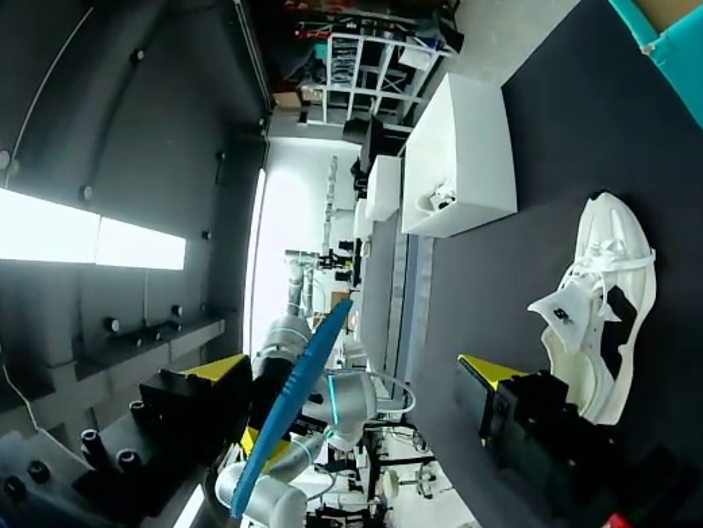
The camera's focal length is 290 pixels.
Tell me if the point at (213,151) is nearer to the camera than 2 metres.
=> no
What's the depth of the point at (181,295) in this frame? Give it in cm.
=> 378.8 centimetres
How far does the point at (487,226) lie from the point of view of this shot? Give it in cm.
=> 59.4 centimetres
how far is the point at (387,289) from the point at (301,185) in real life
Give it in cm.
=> 369.9 centimetres
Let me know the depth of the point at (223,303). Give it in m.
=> 4.677 metres
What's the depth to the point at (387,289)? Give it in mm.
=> 1642 millimetres
